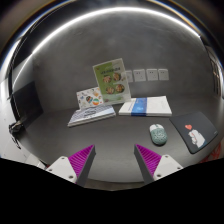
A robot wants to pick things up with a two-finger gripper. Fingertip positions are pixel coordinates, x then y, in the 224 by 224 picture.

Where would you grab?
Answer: [[148, 136], [166, 133]]

